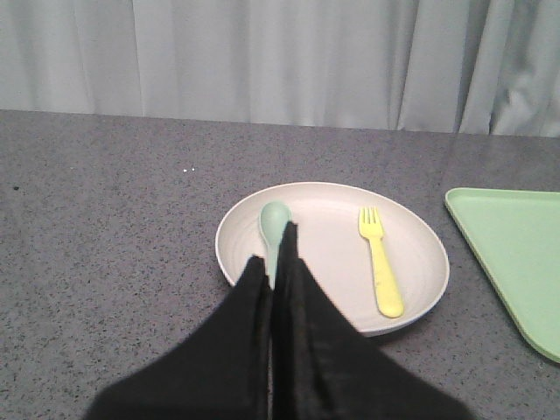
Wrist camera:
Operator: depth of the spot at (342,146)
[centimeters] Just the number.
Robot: 69.2
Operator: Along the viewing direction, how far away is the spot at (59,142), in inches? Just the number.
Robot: 25.4
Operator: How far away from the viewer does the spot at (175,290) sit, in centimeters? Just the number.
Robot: 39.8
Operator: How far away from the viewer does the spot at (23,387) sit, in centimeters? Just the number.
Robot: 30.9
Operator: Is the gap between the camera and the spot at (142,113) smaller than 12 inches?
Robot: No
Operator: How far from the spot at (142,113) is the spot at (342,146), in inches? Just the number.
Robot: 13.7
